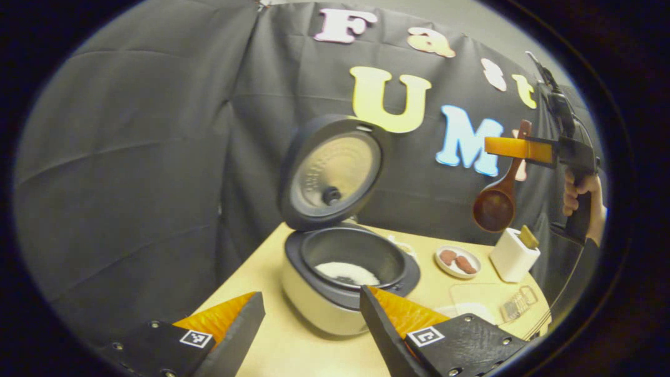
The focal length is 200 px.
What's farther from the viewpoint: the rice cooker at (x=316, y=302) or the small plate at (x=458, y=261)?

small plate

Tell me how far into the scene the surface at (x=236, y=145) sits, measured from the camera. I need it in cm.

82.9

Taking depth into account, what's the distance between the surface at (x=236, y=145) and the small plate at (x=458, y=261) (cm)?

112.2

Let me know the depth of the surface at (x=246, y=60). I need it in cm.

71.2

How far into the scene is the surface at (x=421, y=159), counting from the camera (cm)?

83.0

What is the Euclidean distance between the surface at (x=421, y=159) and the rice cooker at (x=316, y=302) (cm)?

78.1

